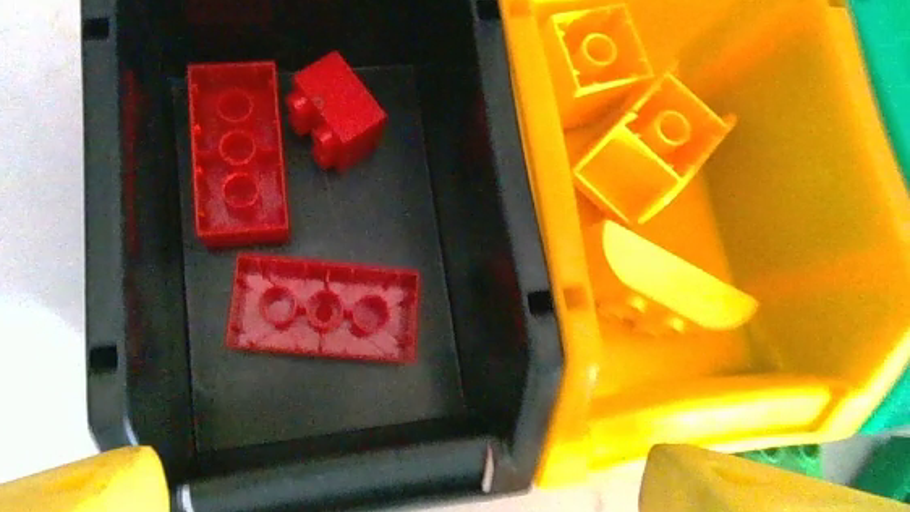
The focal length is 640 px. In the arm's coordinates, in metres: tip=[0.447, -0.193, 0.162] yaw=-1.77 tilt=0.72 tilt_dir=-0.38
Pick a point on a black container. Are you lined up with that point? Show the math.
Black container: pixel (267, 441)
Where the gripper would land if lowered straight down: (349, 445)
Gap right in the image ≈ -0.026 m
Gap up in the image ≈ 0.000 m
Image right, in the arm's axes = (cos(yaw), sin(yaw)) = (cos(-1.77), sin(-1.77)) = (-0.198, -0.980)
Image up, in the arm's axes = (-sin(yaw), cos(yaw)) = (0.980, -0.198)
Move = gap right × image right + gap up × image up = -0.026 × (-0.198, -0.980) + 0.000 × (0.980, -0.198) = (0.005, 0.025) m
Goal = tip + move = (0.447, -0.193) + (0.005, 0.025) = (0.452, -0.168) m
Distance to move = √(0.005² + 0.025²) = 0.025 m
Lined up (within 0.02 m)? 0.025 ≥ 0.02, so no
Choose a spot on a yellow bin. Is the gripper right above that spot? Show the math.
Yellow bin: pixel (727, 4)
Where the gripper would land if lowered straight down: (349, 445)
Gap right in the image ≈ 0.144 m
Gap up in the image ≈ 0.160 m
Image right, in the arm's axes = (cos(yaw), sin(yaw)) = (cos(-1.77), sin(-1.77)) = (-0.198, -0.980)
Image up, in the arm's axes = (-sin(yaw), cos(yaw)) = (0.980, -0.198)
Move = gap right × image right + gap up × image up = 0.144 × (-0.198, -0.980) + 0.160 × (0.980, -0.198) = (0.128, -0.173) m
Goal = tip + move = (0.447, -0.193) + (0.128, -0.173) = (0.575, -0.366) m
Distance to move = √(0.128² + (-0.173)²) = 0.215 m
Lined up (within 0.02 m)? 0.215 ≥ 0.02, so no
